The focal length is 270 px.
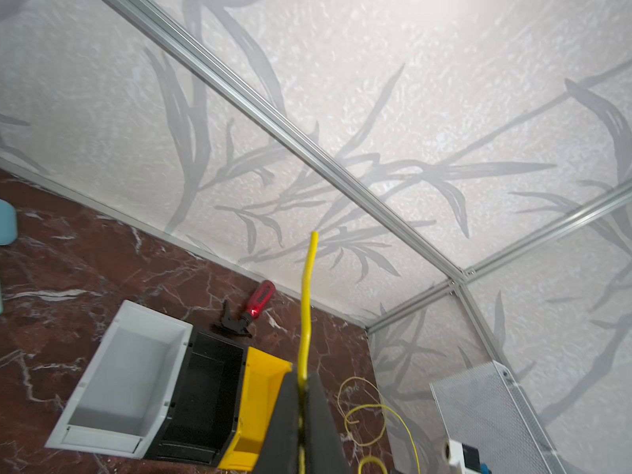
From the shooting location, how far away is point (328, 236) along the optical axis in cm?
73.9

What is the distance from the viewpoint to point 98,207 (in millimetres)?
550

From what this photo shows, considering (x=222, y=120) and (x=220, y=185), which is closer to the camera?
(x=222, y=120)

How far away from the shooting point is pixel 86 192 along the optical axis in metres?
0.55

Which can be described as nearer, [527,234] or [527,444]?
[527,444]

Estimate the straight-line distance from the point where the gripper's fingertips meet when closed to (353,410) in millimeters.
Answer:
791

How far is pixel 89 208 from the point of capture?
0.54 metres

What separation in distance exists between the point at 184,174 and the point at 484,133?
25.14 inches

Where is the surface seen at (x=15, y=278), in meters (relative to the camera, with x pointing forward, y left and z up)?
(0.399, 0.481, -0.062)

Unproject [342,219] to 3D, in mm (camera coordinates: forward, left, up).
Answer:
(702, -68, 43)

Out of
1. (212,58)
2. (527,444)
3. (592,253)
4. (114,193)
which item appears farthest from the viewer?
(592,253)

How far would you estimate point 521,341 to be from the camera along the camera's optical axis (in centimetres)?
74.6

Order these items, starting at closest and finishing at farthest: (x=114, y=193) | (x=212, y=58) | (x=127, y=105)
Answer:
1. (x=212, y=58)
2. (x=127, y=105)
3. (x=114, y=193)

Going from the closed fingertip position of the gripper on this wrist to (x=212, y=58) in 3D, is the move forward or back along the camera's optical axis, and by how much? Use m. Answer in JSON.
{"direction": "forward", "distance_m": 0.305}

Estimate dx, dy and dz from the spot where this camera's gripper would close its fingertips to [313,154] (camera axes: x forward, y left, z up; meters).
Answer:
(0.428, 0.001, 0.203)

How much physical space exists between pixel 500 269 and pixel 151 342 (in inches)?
37.59

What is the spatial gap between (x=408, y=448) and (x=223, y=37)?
107.6 centimetres

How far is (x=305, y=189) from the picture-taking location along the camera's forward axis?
2.044ft

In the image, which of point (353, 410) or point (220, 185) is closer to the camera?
point (220, 185)

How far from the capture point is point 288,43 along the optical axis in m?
0.42

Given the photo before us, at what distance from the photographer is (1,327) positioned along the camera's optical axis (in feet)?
1.19

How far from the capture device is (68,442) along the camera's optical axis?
1.081ft

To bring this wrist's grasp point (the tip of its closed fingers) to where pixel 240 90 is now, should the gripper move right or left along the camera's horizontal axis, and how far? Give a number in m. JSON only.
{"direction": "left", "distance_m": 0.118}

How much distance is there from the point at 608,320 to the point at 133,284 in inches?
41.51

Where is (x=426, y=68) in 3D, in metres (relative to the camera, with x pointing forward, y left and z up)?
(0.475, -0.192, 0.275)

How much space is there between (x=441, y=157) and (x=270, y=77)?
0.40m

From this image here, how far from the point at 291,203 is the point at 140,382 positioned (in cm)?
44.4
